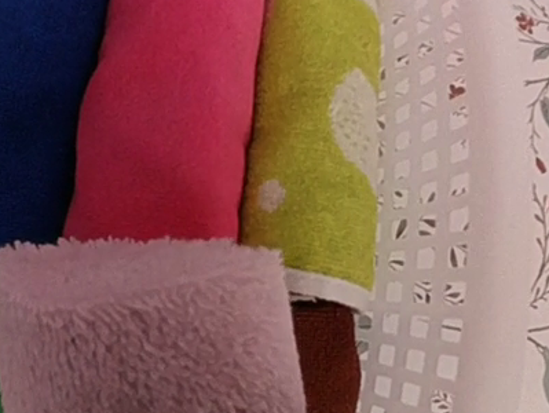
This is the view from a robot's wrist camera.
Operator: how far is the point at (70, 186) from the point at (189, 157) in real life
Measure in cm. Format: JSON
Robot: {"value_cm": 4.0}
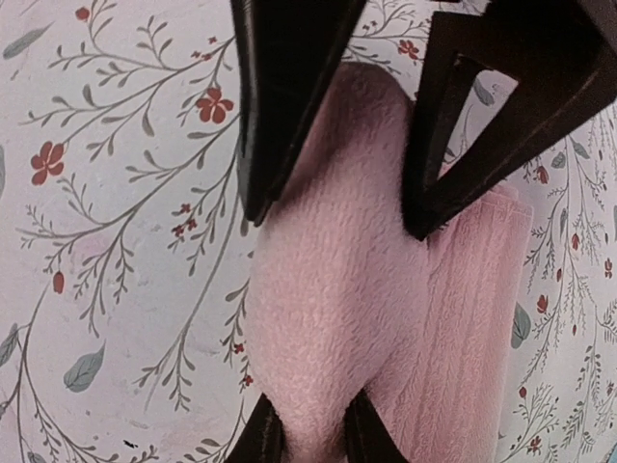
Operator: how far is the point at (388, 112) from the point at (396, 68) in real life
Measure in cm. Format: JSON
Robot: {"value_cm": 7.1}
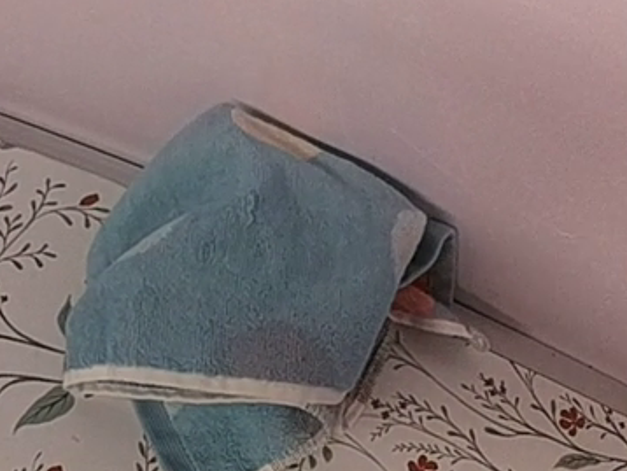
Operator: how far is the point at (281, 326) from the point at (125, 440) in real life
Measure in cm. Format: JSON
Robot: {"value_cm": 9.3}
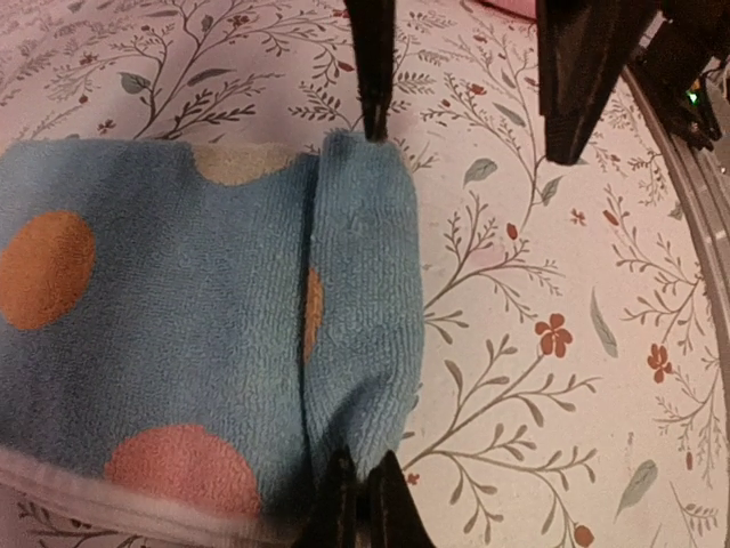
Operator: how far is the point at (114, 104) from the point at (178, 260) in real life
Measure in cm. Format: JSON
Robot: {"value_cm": 12.3}
